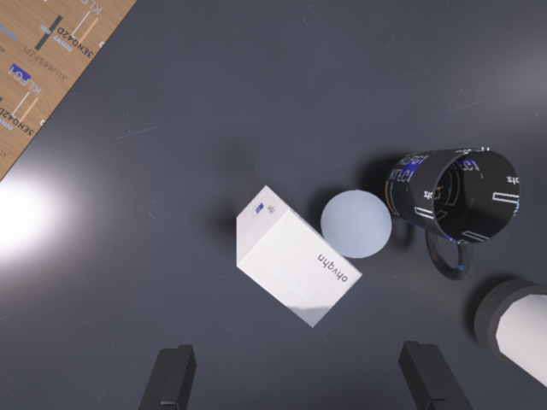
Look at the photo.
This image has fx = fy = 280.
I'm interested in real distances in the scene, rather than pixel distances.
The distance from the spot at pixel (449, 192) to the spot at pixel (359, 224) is 0.126 m.
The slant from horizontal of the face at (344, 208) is 56 deg.
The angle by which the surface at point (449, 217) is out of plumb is 2 deg.
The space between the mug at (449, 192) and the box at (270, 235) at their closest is 0.075 m.
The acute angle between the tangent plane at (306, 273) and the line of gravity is 90 deg.
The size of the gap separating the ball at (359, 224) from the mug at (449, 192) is 0.015 m.
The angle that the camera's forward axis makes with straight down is 12 deg.
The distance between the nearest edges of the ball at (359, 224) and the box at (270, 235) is 0.005 m.
